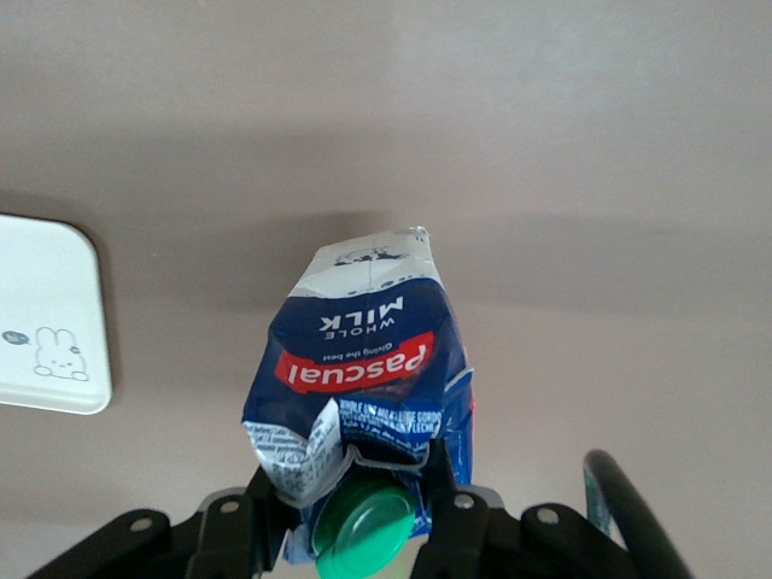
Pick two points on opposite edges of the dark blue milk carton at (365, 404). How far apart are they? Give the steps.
Physical size ≈ 7.5 cm
Edges: (250, 441), (470, 372)
Size in the image = √((470 − 250)² + (441 − 372)²) = 231 px
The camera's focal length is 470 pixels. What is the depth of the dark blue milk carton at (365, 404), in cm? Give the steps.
Depth = focal length × physical size / size in the image = 470 × 7.5 / 231 = 15.3 cm
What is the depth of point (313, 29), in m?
0.36
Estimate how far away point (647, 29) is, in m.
0.35
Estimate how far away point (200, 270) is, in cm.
45.2
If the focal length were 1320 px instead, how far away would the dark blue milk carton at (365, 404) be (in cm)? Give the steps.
Depth = focal length × physical size / size in the image = 1320 × 7.5 / 231 = 42.9 cm
